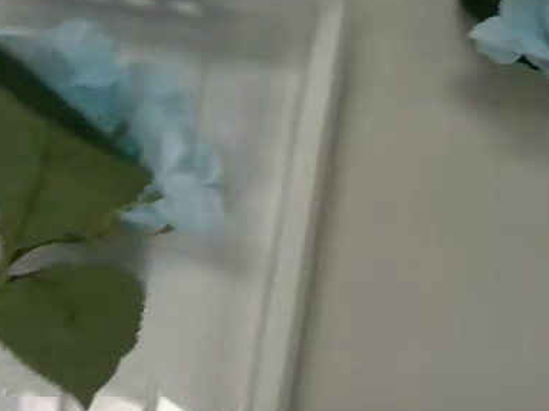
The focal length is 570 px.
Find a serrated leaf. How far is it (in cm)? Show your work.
Pixel: (78, 331)
Opposite edges: (22, 276), (125, 354)
Apparent span = sqrt((125 - 22)**2 + (354 - 276)**2) = 129 px
Physical span ~ 6.9 cm
Depth = focal length * physical span / apparent span = 570 * 6.9 / 129 = 30.5 cm
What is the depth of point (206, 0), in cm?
28.8
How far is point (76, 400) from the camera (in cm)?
30.7
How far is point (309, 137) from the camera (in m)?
0.27
